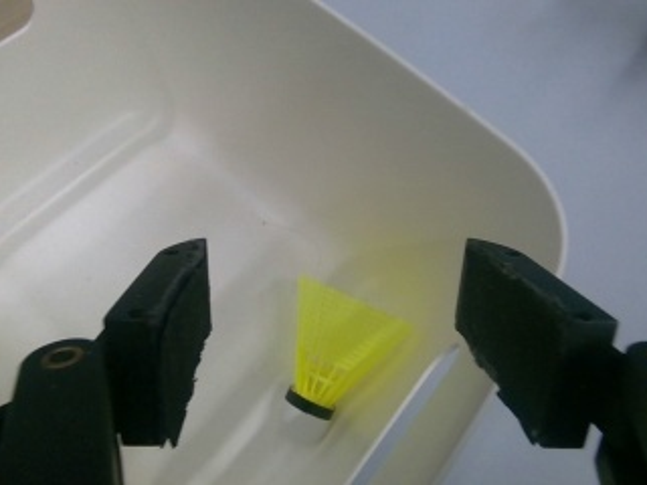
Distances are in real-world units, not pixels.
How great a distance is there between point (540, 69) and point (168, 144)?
1.020 feet

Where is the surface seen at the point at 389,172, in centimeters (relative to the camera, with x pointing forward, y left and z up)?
(19.5, -2.9, 3.1)

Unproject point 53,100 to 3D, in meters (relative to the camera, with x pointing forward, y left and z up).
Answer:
(0.244, 0.156, 0.083)

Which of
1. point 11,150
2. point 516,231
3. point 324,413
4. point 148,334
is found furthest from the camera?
point 11,150

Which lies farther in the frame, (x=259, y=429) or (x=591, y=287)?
(x=591, y=287)

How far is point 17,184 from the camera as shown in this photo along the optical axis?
255 millimetres

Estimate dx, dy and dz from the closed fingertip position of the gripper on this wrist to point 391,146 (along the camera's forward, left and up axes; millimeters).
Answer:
(69, -25, 47)

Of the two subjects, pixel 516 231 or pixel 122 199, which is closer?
pixel 516 231

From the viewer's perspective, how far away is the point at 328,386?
0.22m

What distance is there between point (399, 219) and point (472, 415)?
121 millimetres

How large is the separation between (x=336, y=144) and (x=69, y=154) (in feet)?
0.59

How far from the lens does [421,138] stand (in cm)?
16.8

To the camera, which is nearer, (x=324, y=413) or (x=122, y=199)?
(x=324, y=413)

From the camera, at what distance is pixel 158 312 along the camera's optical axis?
0.232 ft

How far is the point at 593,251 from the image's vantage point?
1.029 feet

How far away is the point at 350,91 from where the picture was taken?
0.579ft

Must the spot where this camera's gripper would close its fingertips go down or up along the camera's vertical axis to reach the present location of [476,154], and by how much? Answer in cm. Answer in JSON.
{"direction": "up", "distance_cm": 3.8}

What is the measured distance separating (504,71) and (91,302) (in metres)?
0.36

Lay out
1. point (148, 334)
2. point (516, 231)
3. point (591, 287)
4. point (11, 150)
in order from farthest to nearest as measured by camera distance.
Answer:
point (591, 287)
point (11, 150)
point (516, 231)
point (148, 334)

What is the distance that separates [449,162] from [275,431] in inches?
6.60

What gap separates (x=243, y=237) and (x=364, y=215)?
3.34 inches

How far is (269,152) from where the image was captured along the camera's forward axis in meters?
0.25

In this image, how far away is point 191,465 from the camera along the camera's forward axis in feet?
0.74

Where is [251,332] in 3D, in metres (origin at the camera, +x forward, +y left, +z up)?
(0.255, 0.042, -0.053)

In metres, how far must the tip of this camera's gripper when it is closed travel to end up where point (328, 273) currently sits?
0.16

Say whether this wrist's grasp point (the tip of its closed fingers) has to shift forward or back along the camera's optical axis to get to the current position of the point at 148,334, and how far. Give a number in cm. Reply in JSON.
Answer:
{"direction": "back", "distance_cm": 4.6}

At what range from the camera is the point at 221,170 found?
287 millimetres
